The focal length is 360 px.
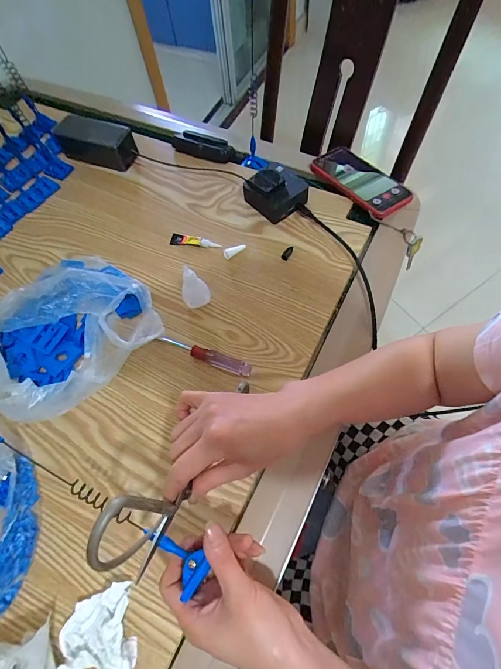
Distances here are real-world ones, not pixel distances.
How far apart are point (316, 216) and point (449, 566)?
45.6 cm

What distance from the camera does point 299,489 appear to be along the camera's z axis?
0.399 m

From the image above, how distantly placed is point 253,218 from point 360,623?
53.3 cm

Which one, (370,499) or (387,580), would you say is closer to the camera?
(387,580)

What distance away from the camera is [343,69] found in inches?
32.88

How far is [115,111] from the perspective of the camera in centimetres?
70.1

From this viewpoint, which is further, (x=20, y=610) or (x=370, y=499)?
(x=370, y=499)

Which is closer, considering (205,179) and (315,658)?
(315,658)

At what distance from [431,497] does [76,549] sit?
0.352 meters

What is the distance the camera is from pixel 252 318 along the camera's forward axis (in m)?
0.477

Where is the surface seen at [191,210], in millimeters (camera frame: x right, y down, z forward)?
(-95, -200, 572)

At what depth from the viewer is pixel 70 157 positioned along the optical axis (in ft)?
2.063

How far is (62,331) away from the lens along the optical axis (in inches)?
18.59

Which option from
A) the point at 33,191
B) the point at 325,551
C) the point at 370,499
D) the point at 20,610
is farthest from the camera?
the point at 33,191

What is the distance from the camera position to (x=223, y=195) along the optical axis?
1.874 feet

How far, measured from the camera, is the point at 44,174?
24.25 inches

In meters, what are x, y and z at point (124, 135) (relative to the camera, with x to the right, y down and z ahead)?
(-0.205, -0.324, 0.579)

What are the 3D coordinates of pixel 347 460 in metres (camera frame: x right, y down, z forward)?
(0.154, 0.198, 0.562)

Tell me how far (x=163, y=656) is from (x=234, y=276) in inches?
16.75

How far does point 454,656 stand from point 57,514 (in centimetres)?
37.3

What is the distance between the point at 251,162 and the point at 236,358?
0.369 m

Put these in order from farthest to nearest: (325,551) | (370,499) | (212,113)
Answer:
(212,113)
(325,551)
(370,499)

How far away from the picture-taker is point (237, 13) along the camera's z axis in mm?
1423
